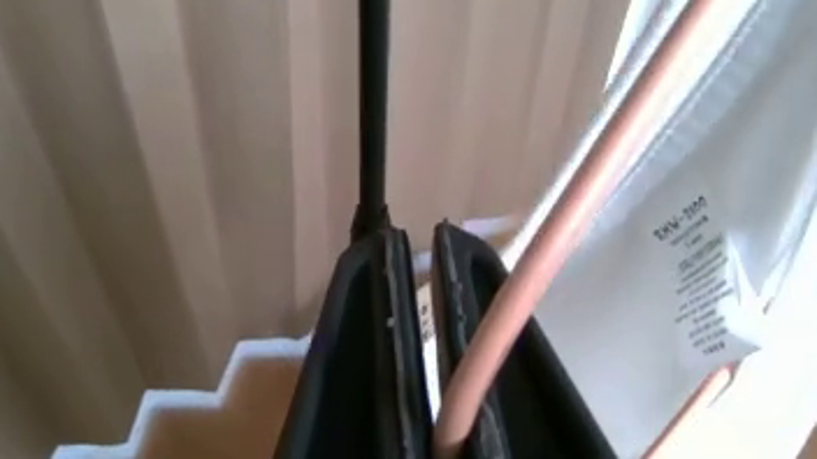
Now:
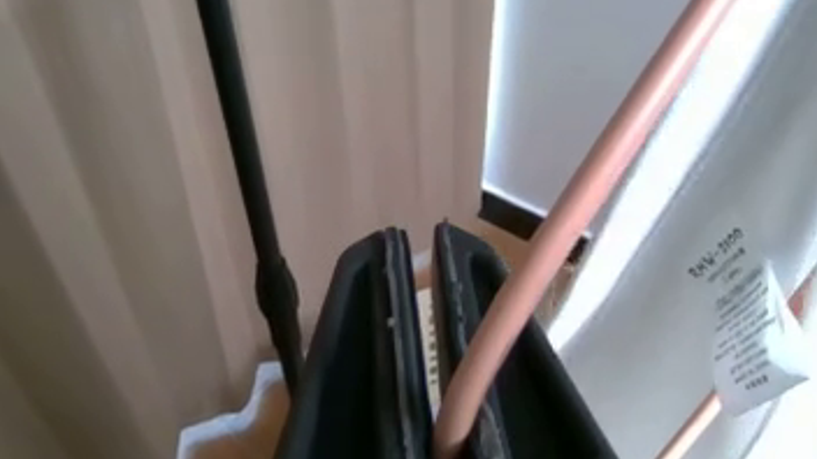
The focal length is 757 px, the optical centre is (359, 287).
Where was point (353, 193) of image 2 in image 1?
[453, 142]
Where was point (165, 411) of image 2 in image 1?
[228, 325]
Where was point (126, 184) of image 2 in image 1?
[233, 92]
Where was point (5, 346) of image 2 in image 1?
[90, 228]
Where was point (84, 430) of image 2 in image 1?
[148, 321]
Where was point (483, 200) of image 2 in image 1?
hidden
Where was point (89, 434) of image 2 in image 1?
[151, 327]
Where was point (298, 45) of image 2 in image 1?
out of view
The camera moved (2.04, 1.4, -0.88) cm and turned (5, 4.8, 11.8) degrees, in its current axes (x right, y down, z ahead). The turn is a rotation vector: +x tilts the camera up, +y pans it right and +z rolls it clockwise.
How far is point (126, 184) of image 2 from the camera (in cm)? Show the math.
In image 1: (233, 92)
Lens distortion: small
With the camera's turn undone = (233, 92) rotated by (-5, -4.8, -11.8) degrees = (139, 194)
Parallax in x = 139 - 126 = 13 px
Pixels from centre = 139 - 359 = -220 px
Depth = (focal length * move right - pixels from centre * move ahead) / parallax = (757 * 2.04 - (-220) * (-0.88)) / 13 = (1544.28 - 193.6) / 13 = 1350.68 / 13 = 103.9 cm
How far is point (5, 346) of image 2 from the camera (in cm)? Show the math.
In image 1: (90, 228)
Lens distortion: small
With the camera's turn undone = (90, 228) rotated by (-5, -4.8, -11.8) degrees = (17, 358)
Parallax in x = 17 - 5 = 12 px
Pixels from centre = 17 - 359 = -342 px
Depth = (focal length * move right - pixels from centre * move ahead) / parallax = (757 * 2.04 - (-342) * (-0.88)) / 12 = (1544.28 - 300.96) / 12 = 1243.32 / 12 = 103.6 cm
